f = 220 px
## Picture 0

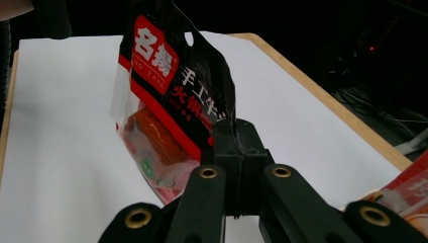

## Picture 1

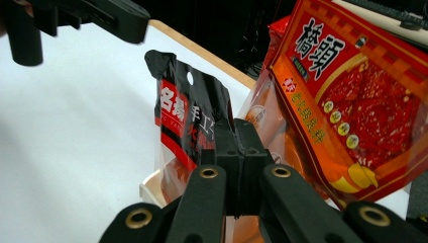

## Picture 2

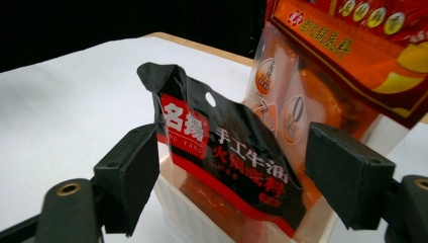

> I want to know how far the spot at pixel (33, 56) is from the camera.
Somewhere near 1052 millimeters.
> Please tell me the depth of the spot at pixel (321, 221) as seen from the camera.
Roughly 129 millimeters from the viewpoint.
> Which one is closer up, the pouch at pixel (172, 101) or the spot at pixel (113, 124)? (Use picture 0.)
I'd say the pouch at pixel (172, 101).
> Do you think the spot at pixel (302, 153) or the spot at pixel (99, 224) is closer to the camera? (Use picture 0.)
Looks like the spot at pixel (99, 224).
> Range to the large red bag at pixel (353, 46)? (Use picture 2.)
I'd say 116 millimeters.
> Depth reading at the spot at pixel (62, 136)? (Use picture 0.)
286 millimeters or so.
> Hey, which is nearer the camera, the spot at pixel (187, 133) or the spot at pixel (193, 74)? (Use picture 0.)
The nearer one is the spot at pixel (193, 74).
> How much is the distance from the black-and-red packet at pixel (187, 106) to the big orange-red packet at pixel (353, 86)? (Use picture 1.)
approx 112 millimeters
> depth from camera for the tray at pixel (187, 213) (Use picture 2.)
Depth: 150 millimeters.
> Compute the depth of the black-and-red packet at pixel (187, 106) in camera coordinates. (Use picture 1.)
Around 132 millimeters.
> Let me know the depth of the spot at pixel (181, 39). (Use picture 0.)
Its depth is about 99 millimeters.
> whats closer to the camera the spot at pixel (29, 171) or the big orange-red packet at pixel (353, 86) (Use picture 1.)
The big orange-red packet at pixel (353, 86) is closer to the camera.
